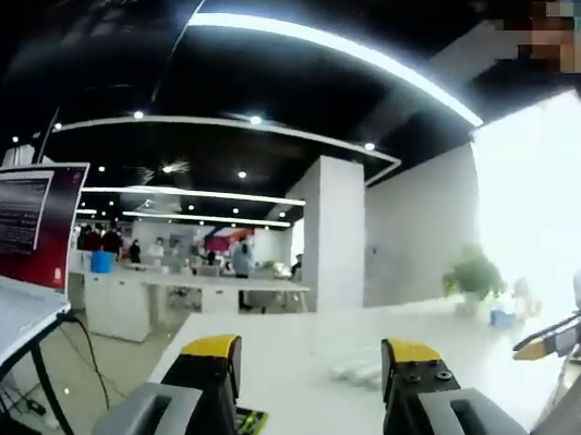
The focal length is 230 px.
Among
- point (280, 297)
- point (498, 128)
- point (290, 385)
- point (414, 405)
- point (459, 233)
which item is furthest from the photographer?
point (280, 297)

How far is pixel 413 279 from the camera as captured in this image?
2.168m

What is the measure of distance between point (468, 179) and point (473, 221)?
0.401 metres

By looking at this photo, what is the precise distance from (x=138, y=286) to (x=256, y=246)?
197.5 centimetres

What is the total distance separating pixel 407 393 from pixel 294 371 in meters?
0.338

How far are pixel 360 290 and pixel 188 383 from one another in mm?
2534

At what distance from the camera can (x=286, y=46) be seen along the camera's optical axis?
3.964 ft

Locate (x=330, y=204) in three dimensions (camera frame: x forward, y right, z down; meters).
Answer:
(2.422, 0.426, -0.140)

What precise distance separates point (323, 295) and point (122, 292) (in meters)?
1.877

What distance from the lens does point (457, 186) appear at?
1.748 meters

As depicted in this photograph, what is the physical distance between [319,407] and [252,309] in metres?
2.679

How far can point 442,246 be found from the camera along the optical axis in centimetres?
187.6

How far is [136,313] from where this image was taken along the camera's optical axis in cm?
137.1

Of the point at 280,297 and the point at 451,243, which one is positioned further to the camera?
the point at 280,297

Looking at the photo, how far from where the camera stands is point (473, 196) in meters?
1.560

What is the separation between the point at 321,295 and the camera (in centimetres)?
222.6

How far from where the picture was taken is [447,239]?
1821 mm

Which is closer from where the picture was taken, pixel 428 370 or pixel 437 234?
pixel 428 370

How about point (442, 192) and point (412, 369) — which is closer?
point (412, 369)

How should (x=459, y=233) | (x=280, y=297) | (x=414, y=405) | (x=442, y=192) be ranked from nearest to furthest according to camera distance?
1. (x=414, y=405)
2. (x=459, y=233)
3. (x=442, y=192)
4. (x=280, y=297)

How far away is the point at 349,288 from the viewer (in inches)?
91.39

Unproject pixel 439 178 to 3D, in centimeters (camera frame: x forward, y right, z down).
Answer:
(195.7, 149.2, -42.7)

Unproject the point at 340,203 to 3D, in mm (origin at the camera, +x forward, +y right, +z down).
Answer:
(2451, 539, -155)
